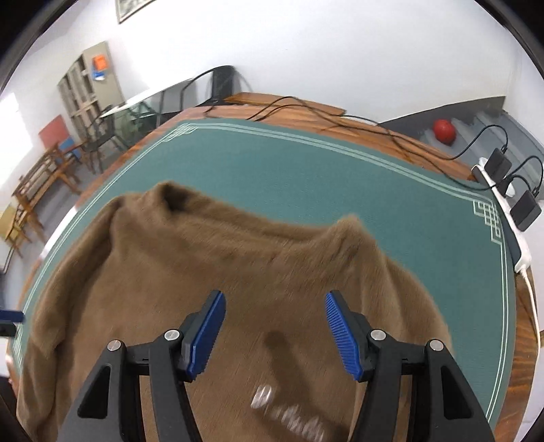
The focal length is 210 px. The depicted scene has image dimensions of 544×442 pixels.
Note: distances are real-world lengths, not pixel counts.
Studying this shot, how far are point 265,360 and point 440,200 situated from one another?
36.3 centimetres

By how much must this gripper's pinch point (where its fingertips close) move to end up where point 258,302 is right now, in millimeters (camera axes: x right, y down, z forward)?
(-15, 15, 40)

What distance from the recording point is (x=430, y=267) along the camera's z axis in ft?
0.707

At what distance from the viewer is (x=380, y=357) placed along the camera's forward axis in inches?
2.39

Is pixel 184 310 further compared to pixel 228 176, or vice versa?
pixel 228 176

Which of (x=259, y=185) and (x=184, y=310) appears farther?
(x=259, y=185)

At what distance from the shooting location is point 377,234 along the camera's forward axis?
24.6 cm

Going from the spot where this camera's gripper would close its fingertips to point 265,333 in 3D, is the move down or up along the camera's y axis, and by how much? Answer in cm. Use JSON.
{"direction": "down", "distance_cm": 3.8}

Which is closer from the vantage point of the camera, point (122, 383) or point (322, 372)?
point (122, 383)

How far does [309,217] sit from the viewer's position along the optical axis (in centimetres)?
26.4

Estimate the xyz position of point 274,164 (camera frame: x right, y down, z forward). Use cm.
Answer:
(-0.2, -12.6, 33.6)

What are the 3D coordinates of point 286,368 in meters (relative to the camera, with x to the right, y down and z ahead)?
(0.008, 0.099, 0.142)

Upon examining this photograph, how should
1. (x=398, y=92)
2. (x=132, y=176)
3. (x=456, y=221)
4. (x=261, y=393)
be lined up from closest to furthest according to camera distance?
(x=261, y=393) < (x=456, y=221) < (x=132, y=176) < (x=398, y=92)

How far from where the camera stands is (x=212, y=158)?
360 mm

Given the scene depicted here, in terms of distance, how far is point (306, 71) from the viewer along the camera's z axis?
4.205ft

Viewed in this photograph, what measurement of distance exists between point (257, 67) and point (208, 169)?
66.79 inches

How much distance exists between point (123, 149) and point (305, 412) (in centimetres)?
307.8

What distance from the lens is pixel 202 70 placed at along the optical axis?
1.484m

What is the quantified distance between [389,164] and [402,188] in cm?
6.7

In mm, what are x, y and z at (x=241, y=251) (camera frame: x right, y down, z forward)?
(-30, 10, 183)

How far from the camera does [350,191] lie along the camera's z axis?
292mm

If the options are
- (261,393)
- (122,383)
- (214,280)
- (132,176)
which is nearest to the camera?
(122,383)

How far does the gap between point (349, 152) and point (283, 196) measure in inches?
6.85

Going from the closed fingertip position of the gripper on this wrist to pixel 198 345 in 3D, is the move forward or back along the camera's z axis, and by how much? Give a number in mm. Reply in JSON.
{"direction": "back", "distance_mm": 58}

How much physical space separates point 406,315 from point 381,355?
0.113 metres

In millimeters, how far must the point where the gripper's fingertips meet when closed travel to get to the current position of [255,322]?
48

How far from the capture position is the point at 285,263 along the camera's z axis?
17.6 centimetres
